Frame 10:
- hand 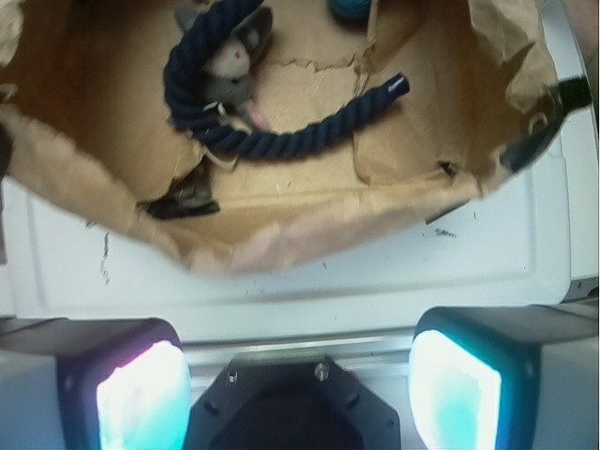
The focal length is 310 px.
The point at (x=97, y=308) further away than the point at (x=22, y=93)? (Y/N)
Y

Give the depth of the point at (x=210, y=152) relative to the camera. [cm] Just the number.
19.4

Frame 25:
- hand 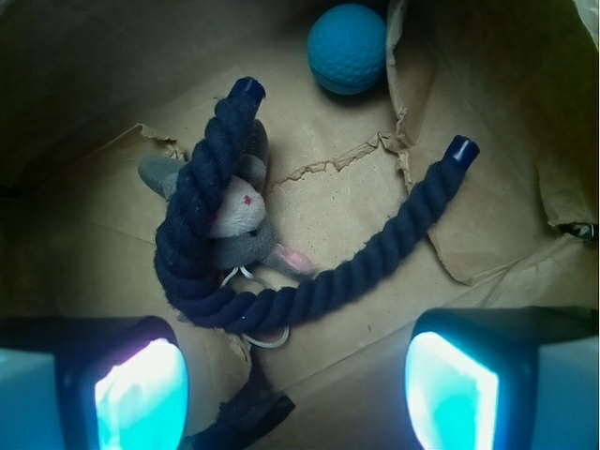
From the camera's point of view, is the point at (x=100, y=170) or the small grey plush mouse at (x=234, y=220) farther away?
point at (x=100, y=170)

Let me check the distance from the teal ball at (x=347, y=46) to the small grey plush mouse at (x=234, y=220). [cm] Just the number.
8.9

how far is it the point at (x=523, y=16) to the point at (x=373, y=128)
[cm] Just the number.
8.0

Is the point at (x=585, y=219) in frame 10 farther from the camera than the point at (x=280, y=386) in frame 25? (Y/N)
Y

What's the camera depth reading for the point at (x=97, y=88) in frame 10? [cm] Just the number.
20.9

